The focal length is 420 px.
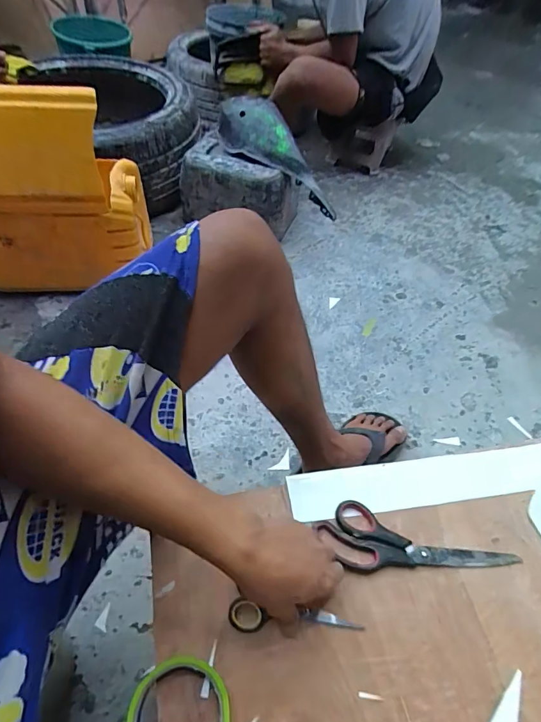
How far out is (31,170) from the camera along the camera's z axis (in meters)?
0.830

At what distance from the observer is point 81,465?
0.966ft

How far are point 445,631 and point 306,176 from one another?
1.027 metres

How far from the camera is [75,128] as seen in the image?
0.783 meters

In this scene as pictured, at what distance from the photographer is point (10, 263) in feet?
3.159

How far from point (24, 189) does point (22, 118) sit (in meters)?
0.138

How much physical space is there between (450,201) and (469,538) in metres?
1.279

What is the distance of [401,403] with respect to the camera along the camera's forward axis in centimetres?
90.7

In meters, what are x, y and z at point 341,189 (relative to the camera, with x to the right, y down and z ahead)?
(0.252, -0.605, 1.485)

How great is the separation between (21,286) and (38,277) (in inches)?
2.04

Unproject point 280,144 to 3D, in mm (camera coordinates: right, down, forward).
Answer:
(26, -580, 1125)

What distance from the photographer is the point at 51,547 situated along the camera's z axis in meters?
0.349

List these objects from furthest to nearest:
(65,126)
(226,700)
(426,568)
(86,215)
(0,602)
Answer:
(86,215), (65,126), (426,568), (226,700), (0,602)

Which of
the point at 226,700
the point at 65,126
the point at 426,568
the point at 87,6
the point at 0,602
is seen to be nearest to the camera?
the point at 0,602

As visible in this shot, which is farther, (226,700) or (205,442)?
(205,442)

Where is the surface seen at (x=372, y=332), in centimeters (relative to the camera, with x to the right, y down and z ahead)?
(25.3, -7.0, 103.8)

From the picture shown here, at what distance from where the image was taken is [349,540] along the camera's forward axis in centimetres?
47.8

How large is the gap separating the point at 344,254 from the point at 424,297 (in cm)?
25.3

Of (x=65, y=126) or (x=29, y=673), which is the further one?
(x=65, y=126)

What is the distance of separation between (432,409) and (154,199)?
0.967 m

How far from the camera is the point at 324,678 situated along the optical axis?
402mm

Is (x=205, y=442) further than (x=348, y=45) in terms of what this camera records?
No

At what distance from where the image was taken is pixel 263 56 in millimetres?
1417
